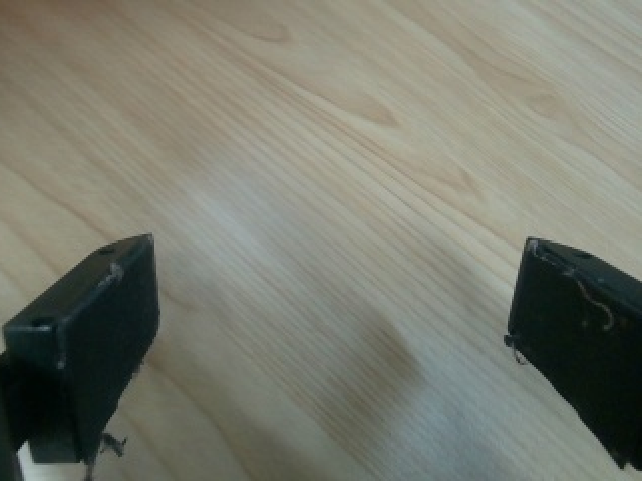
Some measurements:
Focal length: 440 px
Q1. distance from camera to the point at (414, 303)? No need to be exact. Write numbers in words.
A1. thirteen centimetres

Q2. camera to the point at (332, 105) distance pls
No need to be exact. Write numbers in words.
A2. fifteen centimetres

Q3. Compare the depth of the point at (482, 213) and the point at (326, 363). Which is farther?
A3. the point at (482, 213)

